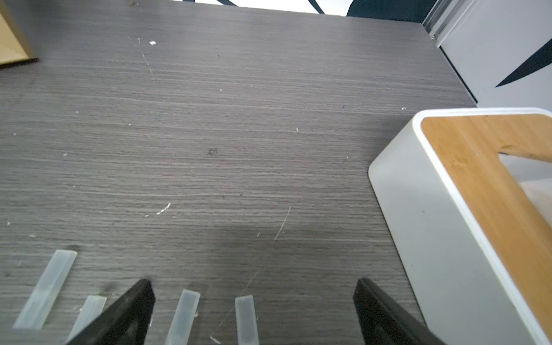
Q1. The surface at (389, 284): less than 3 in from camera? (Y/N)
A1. N.

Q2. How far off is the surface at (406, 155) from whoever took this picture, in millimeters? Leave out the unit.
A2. 153

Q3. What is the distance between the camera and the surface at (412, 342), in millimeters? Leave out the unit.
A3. 67

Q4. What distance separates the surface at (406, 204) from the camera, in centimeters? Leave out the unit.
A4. 15.6

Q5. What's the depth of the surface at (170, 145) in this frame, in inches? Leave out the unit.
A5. 7.3

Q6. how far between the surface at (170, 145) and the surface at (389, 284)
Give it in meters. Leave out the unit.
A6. 0.203

